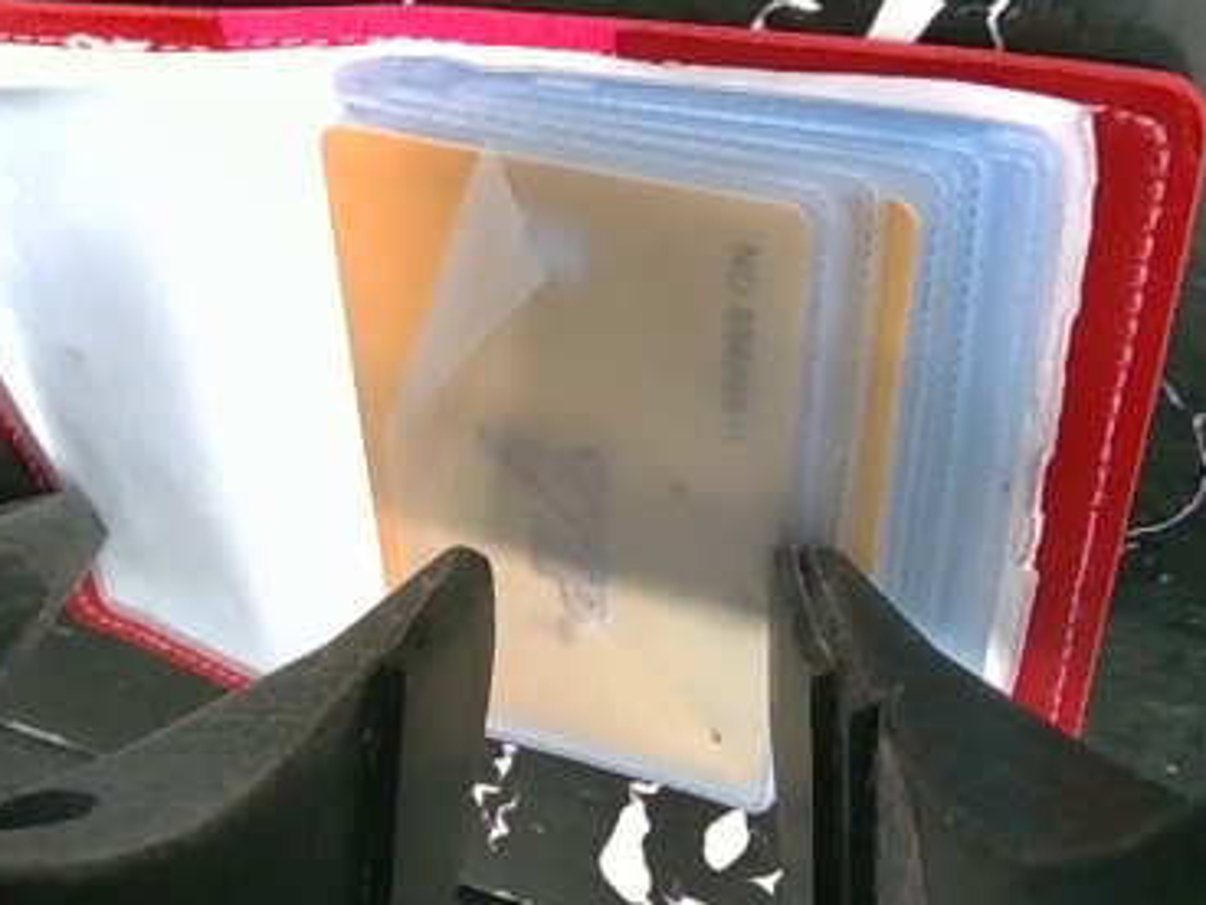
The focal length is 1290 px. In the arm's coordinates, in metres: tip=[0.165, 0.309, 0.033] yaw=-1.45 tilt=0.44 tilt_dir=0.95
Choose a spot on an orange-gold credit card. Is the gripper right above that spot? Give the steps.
Orange-gold credit card: pixel (630, 398)
Spot straight below the gripper: (650, 530)
Gap right in the picture ≈ -0.003 m
Gap up in the picture ≈ 0.018 m
Picture right, in the arm's axes = (cos(yaw), sin(yaw)) = (cos(-1.45), sin(-1.45)) = (0.121, -0.993)
Picture up, in the arm's axes = (-sin(yaw), cos(yaw)) = (0.993, 0.121)
Move = gap right * picture right + gap up * picture up = -0.003 * (0.121, -0.993) + 0.018 * (0.993, 0.121) = (0.018, 0.005) m
Target = tip + move = (0.165, 0.309) + (0.018, 0.005) = (0.183, 0.314) m
Distance to move = sqrt(0.018^2 + 0.005^2) = 0.019 m
Lined up (within 0.02 m)? 0.019 < 0.02, so yes
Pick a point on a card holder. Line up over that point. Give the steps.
Card holder: pixel (1138, 414)
Spot straight below the gripper: (650, 530)
Gap right in the picture ≈ 0.052 m
Gap up in the picture ≈ 0.021 m
Picture right, in the arm's axes = (cos(yaw), sin(yaw)) = (cos(-1.45), sin(-1.45)) = (0.121, -0.993)
Picture up, in the arm's axes = (-sin(yaw), cos(yaw)) = (0.993, 0.121)
Move = gap right * picture right + gap up * picture up = 0.052 * (0.121, -0.993) + 0.021 * (0.993, 0.121) = (0.027, -0.049) m
Target = tip + move = (0.165, 0.309) + (0.027, -0.049) = (0.192, 0.260) m
Distance to move = sqrt(0.027^2 + (-0.049)^2) = 0.056 m
Already lined up (within 0.02 m)? 0.056 >= 0.02, so no
